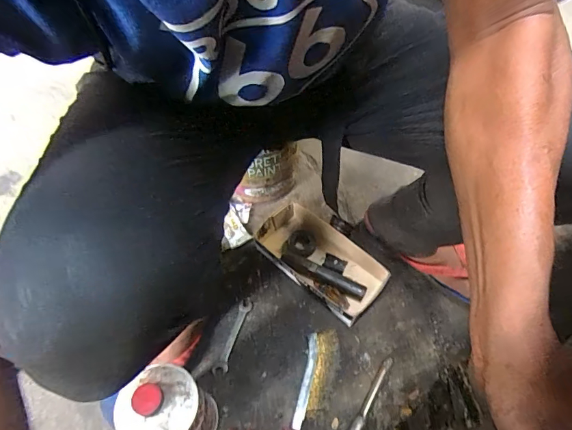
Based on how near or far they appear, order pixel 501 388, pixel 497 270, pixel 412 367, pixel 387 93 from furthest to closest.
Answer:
1. pixel 412 367
2. pixel 387 93
3. pixel 497 270
4. pixel 501 388

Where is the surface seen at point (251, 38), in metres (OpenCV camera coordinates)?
(-0.022, -0.118, 0.272)

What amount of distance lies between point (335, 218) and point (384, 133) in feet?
0.925

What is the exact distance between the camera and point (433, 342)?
0.646m

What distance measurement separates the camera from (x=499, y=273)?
0.230m

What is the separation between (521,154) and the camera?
0.805ft

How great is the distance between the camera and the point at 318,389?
59.0 cm

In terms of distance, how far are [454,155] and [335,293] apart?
1.326 ft

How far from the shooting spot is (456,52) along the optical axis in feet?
0.996

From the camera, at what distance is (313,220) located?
735 mm

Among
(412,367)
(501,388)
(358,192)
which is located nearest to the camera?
(501,388)

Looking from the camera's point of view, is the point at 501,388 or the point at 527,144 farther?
the point at 527,144

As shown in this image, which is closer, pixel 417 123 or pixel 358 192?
pixel 417 123

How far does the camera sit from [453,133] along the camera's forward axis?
0.294 meters

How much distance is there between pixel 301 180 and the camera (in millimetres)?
827

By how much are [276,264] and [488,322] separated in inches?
19.20

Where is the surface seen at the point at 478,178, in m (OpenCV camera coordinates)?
(0.132, -0.025, 0.264)

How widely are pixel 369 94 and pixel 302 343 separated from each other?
1.323ft

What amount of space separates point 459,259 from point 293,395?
35.4 centimetres

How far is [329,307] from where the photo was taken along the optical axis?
65.7 centimetres

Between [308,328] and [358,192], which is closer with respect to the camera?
[308,328]

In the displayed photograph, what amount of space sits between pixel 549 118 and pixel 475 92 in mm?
52

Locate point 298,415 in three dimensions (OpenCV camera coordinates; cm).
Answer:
(2.0, 29.2, 58.0)
